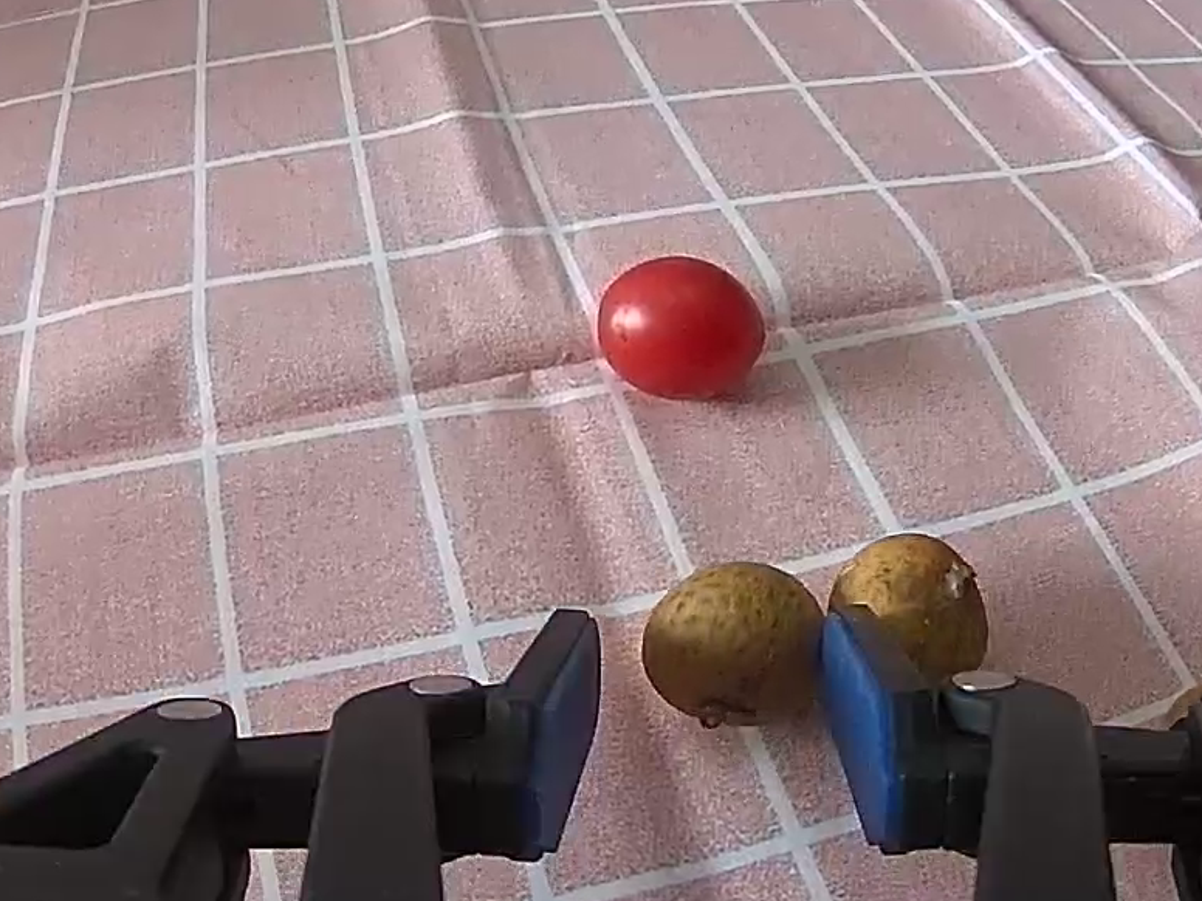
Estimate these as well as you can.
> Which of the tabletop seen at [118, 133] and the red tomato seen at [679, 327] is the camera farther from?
tabletop
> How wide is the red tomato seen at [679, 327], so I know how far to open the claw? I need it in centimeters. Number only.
3.1
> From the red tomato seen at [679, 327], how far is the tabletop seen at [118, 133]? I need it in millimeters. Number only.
158
